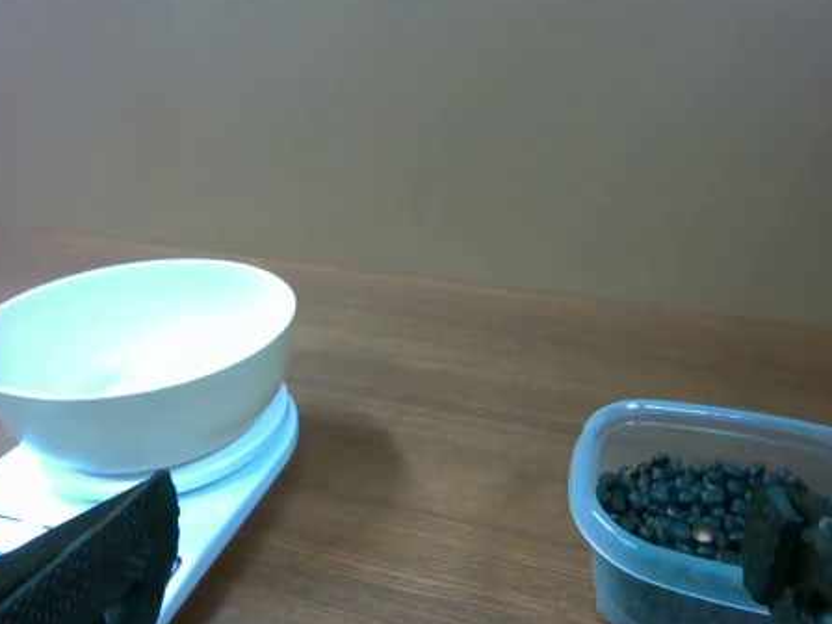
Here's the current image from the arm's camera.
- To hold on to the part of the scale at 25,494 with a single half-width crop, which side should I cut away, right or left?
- Right
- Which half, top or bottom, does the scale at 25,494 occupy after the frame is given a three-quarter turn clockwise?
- Bottom
